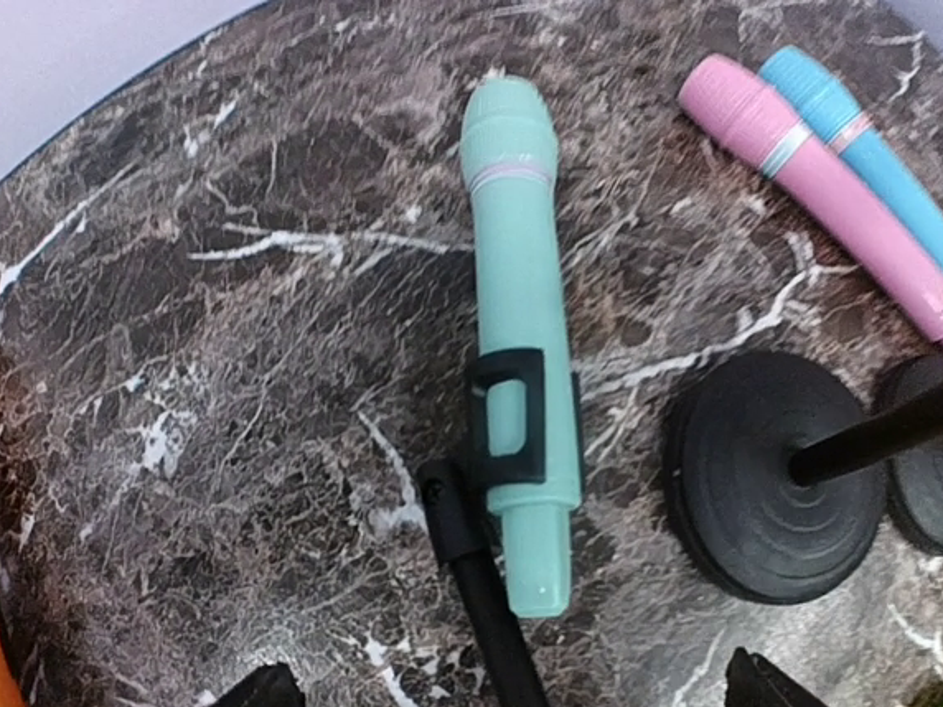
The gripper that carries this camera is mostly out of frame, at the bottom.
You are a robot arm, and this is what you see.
What is the Euclidean distance from the gripper fingertips to the teal microphone @ (525, 432)? Tell me briefly.
It's 9.8 cm.

How far does the TCP still need to travel forward to reach the level of the black stand @ (774, 473)? Tell me briefly.
Estimated 12.1 cm.

In the photo, does the black stand @ (774, 473) appear to the left of the hand? (yes/no)
No.

